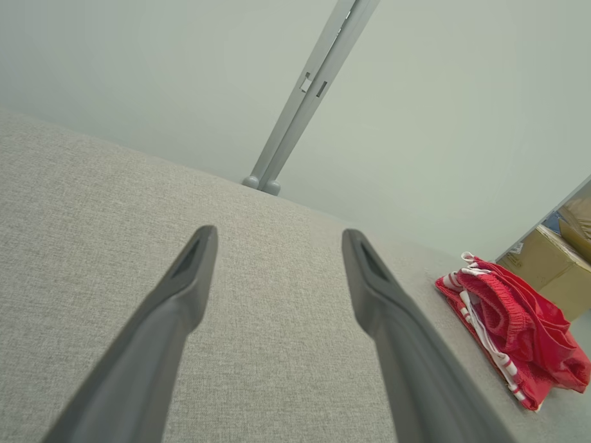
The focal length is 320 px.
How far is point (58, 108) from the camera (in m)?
0.50
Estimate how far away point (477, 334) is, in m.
0.36
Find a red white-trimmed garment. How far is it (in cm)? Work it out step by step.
Pixel: (516, 323)
Opposite edges: (483, 351), (551, 303)
Size in the image = √((551 − 483)² + (351 − 303)²) = 83 px
True size ≈ 9.0 cm
Distance = focal length × true size ÷ size in the image = 320 × 9.0 ÷ 83 = 34.7 cm
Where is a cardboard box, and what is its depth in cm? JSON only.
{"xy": [550, 265], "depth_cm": 96.0}
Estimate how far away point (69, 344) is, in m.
0.17
